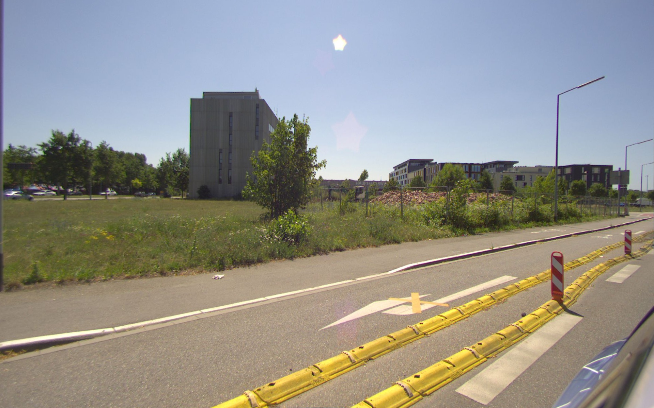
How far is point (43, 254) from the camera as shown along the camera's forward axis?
6701mm

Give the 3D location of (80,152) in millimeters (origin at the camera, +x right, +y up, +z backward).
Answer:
(-36742, 6946, -51270)

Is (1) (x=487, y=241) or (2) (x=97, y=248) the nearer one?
(2) (x=97, y=248)

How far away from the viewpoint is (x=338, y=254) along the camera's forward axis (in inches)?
343

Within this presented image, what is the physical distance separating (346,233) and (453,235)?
16.2 feet

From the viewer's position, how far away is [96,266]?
6053mm

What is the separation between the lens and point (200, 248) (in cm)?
802

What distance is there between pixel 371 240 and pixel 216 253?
4.88 m

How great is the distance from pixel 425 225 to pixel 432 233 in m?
1.35

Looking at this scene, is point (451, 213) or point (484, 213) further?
point (484, 213)

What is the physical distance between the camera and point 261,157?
635 inches

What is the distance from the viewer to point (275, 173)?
16969mm

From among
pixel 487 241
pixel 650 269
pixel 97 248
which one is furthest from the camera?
pixel 487 241

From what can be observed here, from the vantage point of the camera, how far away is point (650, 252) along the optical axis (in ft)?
33.8

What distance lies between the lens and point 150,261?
6.56 metres

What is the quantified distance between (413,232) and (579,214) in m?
22.4

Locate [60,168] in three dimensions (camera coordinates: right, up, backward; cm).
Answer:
(-3909, 450, -5046)

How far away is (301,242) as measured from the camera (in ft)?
28.9

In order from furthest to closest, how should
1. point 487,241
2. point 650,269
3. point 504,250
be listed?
1. point 487,241
2. point 504,250
3. point 650,269

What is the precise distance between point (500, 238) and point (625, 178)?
115 ft

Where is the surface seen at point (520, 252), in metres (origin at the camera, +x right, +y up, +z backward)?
(5.82, -1.49, -9.95)

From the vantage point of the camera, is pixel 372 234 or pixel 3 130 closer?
pixel 3 130

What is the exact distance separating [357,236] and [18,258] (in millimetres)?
7869
